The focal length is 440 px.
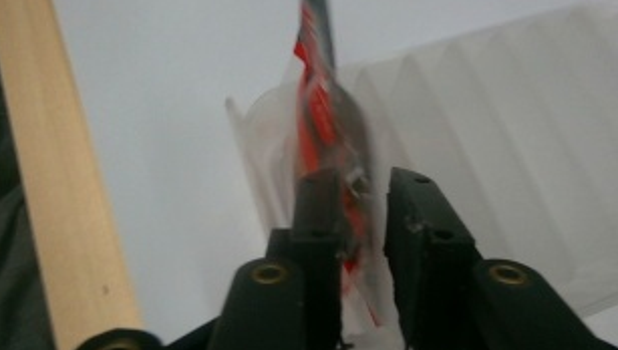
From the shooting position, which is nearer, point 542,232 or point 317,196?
point 317,196

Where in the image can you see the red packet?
(323, 115)

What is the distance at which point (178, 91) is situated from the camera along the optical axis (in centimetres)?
28.4

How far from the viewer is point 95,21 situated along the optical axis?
304 mm

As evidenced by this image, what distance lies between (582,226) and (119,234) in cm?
24.9

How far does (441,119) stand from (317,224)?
7.37 inches

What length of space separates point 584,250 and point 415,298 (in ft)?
0.599

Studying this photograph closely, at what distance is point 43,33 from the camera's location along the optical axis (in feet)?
1.055

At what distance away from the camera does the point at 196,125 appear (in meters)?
0.275

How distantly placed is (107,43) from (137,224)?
13.1 centimetres

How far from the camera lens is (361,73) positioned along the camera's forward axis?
0.871 ft

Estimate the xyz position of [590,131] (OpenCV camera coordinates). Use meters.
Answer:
(0.153, -0.023, 0.233)

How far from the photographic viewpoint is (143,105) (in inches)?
11.03

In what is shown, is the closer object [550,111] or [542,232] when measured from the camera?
[542,232]

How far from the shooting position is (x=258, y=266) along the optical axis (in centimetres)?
7.4

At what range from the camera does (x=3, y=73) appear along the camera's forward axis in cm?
30.9

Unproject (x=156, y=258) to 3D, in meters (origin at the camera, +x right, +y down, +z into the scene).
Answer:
(-0.085, 0.047, 0.244)

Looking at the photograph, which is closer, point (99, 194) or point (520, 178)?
point (520, 178)
